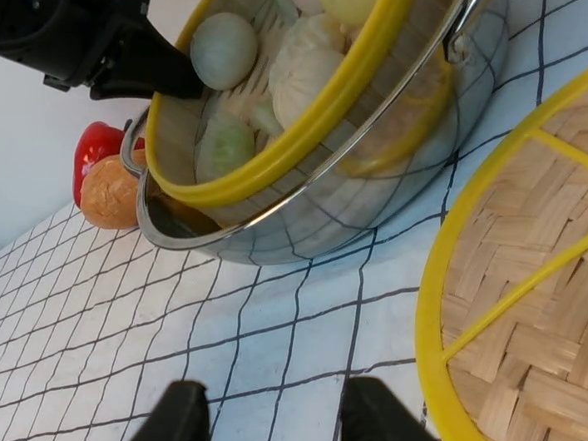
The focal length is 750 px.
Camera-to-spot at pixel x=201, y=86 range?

That's 20.5 inches.

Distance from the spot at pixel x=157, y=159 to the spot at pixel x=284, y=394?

About 6.8 inches apart.

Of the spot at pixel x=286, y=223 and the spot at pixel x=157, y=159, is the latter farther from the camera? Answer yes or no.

Yes.

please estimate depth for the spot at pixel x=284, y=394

It's roughly 15.6 inches from the lens.

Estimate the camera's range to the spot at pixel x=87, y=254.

The depth is 29.1 inches.

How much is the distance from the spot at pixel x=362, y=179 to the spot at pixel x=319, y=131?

Just about 1.3 inches.

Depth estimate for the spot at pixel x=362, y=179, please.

I'd estimate 14.7 inches.

